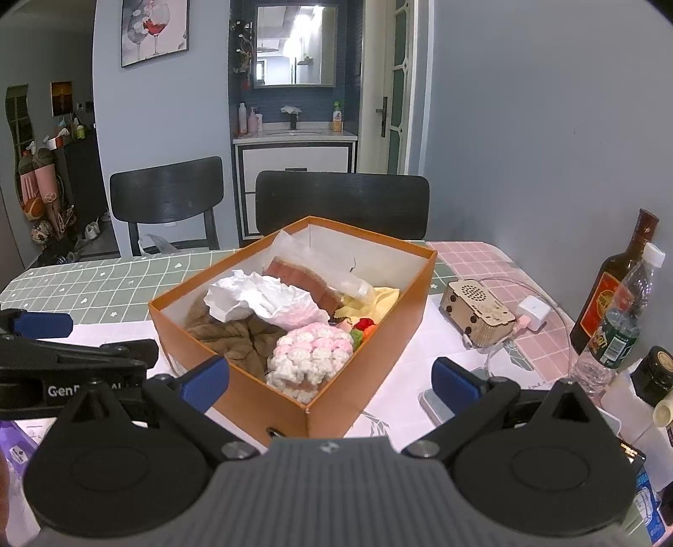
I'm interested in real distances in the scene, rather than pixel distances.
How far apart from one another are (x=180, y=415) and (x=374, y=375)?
27.1 centimetres

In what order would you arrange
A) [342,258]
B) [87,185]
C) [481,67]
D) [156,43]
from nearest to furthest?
[342,258] → [481,67] → [156,43] → [87,185]

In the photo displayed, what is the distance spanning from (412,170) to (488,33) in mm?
628

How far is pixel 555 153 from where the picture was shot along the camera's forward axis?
1.498 ft

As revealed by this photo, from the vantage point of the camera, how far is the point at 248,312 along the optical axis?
33.5cm

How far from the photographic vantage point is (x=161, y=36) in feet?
3.893

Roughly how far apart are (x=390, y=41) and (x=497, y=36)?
1.156 metres

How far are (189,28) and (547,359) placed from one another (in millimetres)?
2097

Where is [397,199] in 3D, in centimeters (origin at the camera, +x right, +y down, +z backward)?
(15.7, -20.0, -72.0)

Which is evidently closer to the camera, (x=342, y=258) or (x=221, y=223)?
(x=342, y=258)

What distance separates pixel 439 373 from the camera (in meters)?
0.127

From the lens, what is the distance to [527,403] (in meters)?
0.070

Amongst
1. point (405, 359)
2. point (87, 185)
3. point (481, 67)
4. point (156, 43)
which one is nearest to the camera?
point (405, 359)

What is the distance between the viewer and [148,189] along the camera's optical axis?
2.872ft

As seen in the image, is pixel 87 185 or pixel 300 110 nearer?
pixel 300 110

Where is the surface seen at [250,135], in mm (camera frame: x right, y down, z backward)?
(-534, -983, -1887)

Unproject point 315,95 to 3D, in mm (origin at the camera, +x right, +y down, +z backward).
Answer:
(-116, -1387, -2036)

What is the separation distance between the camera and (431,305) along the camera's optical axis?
0.495 metres

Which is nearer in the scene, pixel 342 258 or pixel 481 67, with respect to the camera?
pixel 342 258

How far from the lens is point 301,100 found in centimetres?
204.2

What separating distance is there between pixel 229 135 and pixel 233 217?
540mm

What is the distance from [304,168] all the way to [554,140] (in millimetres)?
1625

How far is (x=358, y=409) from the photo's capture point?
30.7 centimetres
